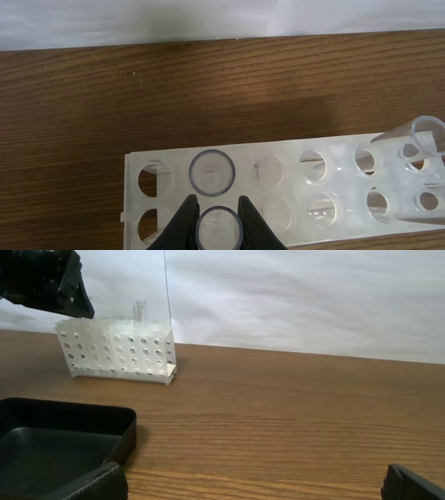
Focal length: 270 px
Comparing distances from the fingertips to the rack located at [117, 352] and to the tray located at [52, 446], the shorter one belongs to the tray.
